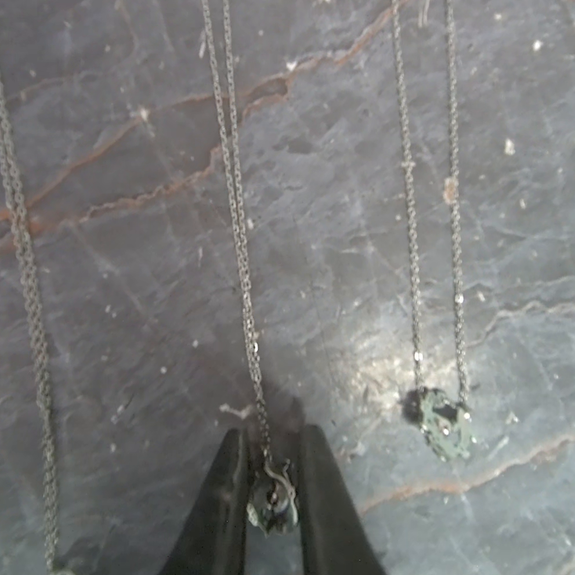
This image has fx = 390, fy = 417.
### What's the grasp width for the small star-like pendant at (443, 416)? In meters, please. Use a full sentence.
Side to side, the width of the small star-like pendant at (443, 416) is about 0.014 m.

